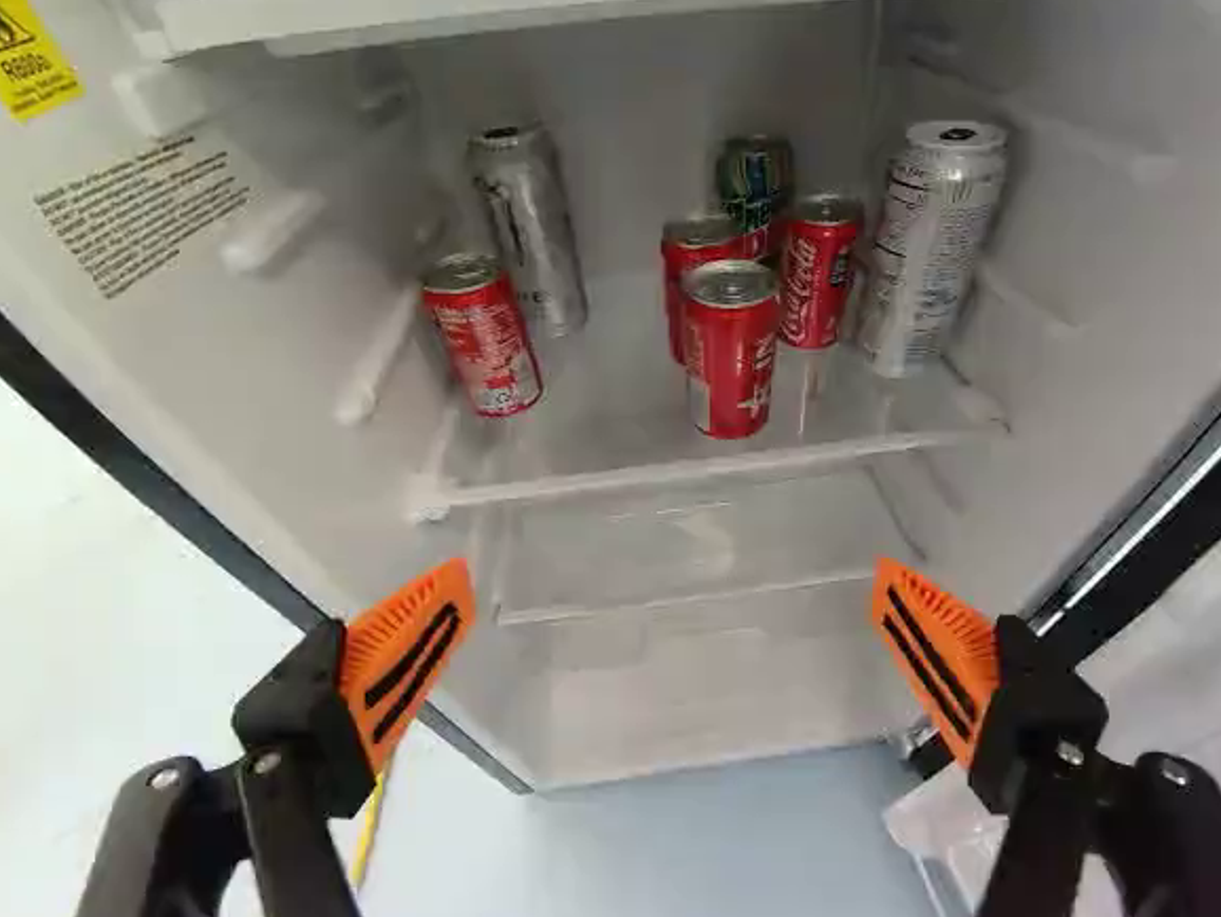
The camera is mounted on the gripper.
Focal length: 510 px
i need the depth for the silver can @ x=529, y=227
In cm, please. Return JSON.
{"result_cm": 37.2}
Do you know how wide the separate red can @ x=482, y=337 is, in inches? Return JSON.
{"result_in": 2.1}
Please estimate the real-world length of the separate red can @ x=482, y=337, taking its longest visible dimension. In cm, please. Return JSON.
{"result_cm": 11.0}
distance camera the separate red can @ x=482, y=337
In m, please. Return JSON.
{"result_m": 0.328}
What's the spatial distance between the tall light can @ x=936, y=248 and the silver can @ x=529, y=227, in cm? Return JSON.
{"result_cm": 27.8}
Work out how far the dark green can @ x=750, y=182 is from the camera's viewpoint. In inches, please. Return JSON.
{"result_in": 16.1}
